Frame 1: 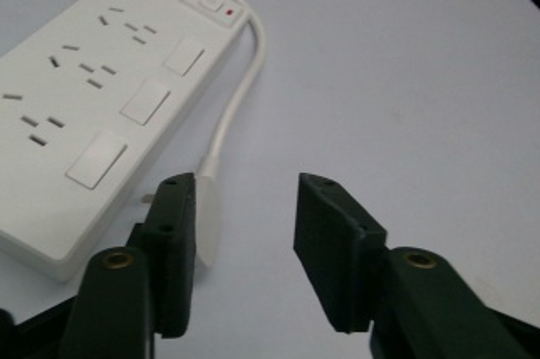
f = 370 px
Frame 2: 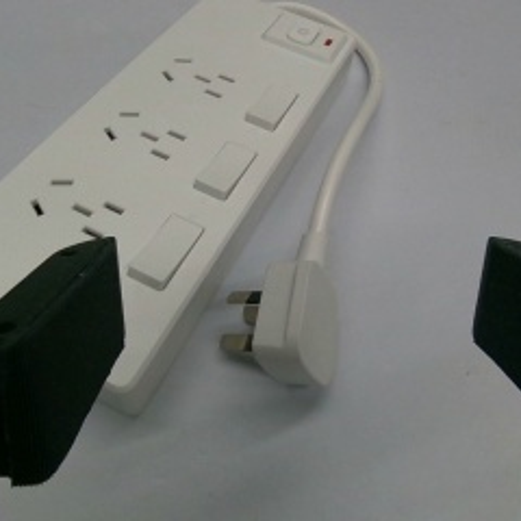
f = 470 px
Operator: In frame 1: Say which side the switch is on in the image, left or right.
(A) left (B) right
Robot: A
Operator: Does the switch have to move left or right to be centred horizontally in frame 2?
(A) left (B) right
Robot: B
